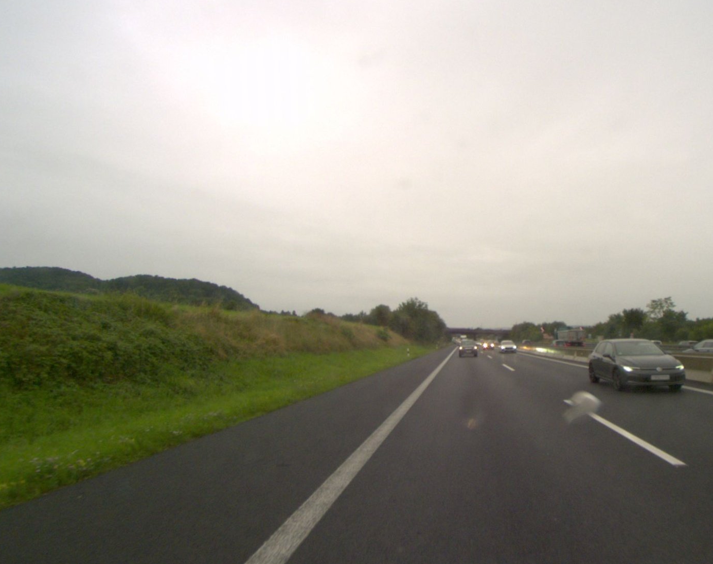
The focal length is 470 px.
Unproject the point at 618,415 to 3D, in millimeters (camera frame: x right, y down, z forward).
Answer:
(5384, 2696, 8488)

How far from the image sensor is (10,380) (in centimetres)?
1104

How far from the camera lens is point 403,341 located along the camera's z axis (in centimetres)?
6935

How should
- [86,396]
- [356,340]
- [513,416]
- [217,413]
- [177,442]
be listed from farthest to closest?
[356,340]
[86,396]
[217,413]
[513,416]
[177,442]

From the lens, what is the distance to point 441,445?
7.08 metres

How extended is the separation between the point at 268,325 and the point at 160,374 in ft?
44.9

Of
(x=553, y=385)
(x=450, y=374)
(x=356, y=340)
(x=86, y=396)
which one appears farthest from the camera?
(x=356, y=340)

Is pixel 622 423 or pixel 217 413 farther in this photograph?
pixel 217 413

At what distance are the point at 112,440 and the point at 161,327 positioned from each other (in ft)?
35.0

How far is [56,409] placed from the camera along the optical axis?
10.8m

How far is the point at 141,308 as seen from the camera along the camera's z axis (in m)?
18.6

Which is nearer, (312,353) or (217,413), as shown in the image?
(217,413)

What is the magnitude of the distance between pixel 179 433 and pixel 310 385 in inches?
379

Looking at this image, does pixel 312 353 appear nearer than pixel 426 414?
No

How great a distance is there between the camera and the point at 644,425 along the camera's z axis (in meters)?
7.38

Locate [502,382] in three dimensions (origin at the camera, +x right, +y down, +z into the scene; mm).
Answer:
(5598, 3751, 16717)

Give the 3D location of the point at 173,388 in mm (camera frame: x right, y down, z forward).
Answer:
(-4934, 3055, 14340)

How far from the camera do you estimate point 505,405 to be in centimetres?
1088

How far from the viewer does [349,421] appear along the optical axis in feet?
32.6

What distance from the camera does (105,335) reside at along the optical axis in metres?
15.2

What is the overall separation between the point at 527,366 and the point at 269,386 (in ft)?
47.5

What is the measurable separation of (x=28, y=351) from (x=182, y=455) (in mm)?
5755

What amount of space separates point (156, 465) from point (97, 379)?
6.46 metres
